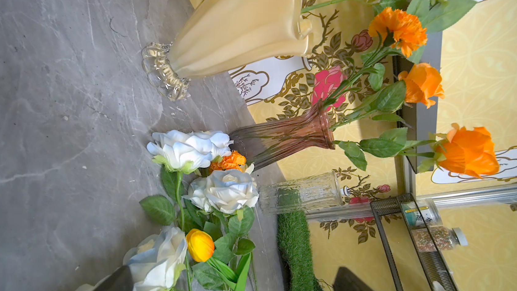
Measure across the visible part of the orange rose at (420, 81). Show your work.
Real size ≈ 7.6 cm
Edges: (416, 64), (428, 108)
Size in the image = √((428 − 416)² + (108 − 64)²) = 46 px
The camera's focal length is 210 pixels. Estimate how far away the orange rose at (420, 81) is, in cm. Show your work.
Depth = focal length × real size ÷ size in the image = 210 × 7.6 ÷ 46 = 34.7 cm
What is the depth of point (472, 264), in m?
0.62
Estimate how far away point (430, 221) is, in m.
0.67
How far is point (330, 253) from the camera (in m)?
0.86
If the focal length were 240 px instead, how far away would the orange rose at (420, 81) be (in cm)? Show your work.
Depth = focal length × real size ÷ size in the image = 240 × 7.6 ÷ 46 = 39.7 cm
